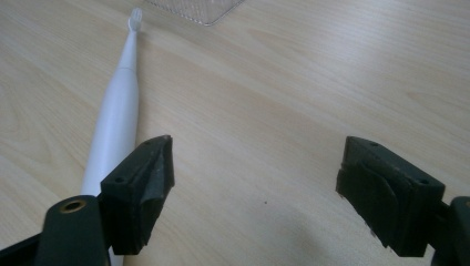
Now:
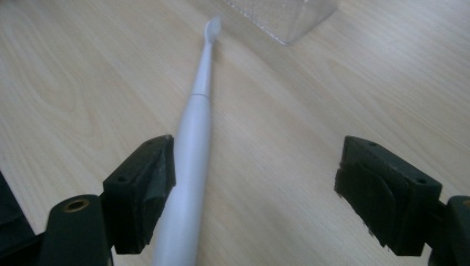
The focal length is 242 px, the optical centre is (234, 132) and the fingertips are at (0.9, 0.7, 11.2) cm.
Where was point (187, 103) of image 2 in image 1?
[113, 78]
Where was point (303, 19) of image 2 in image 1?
[220, 3]
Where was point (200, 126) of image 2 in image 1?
[124, 92]
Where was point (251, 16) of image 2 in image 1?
[174, 10]
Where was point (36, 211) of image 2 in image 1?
out of view
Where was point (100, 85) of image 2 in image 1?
[28, 87]
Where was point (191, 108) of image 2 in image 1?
[115, 80]
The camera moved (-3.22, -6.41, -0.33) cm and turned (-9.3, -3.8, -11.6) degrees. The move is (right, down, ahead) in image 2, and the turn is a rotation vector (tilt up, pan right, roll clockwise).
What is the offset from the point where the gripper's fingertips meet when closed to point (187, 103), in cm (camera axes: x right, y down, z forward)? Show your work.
Match in image 1: (113, 78)
Lens distortion: small
Corrected for the turn = (113, 78) rotated by (9.3, 3.8, 11.6) degrees = (144, 14)
Disparity in y = 14 - 103 = -89 px
Pixels from centre = 14 - 132 = -118 px
Depth = (focal length · move down - pixels from centre · move ahead) / disparity = (242 · (-6.41) - (-118) · (-0.33)) / (-89) = (-1551.22 - 38.94) / (-89) = -1590.16 / (-89) = 17.9 cm
Right of the camera = (x - centre x) · depth / focal length = (187 - 234) · 17.9 / 242 = -3.5 cm
Down from the camera = (y - centre y) · depth / focal length = (103 - 132) · 17.9 / 242 = -2.1 cm
Offset = (right, down, depth) - fingertips = (-3.5, -2.1, 17.9) - (0.9, 0.7, 11.2) = (-4.4, -2.8, 6.7) cm
Would closing now pinch that exact spot? no
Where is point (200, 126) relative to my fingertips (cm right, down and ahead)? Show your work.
Match in image 1: (124, 92)
Lens distortion: small
Corrected for the turn = (124, 92) rotated by (9.3, 3.8, 11.6) degrees = (152, 31)
Disparity in y = 31 - 126 = -95 px
Pixels from centre = 31 - 132 = -101 px
Depth = (focal length · move down - pixels from centre · move ahead) / disparity = (242 · (-6.41) - (-101) · (-0.33)) / (-95) = (-1551.22 - 33.33) / (-95) = -1584.55 / (-95) = 16.7 cm
Right of the camera = (x - centre x) · depth / focal length = (200 - 234) · 16.7 / 242 = -2.3 cm
Down from the camera = (y - centre y) · depth / focal length = (126 - 132) · 16.7 / 242 = -0.4 cm
Offset = (right, down, depth) - fingertips = (-2.3, -0.4, 16.7) - (0.9, 0.7, 11.2) = (-3.2, -1.1, 5.5) cm
Would closing now pinch that exact spot? no
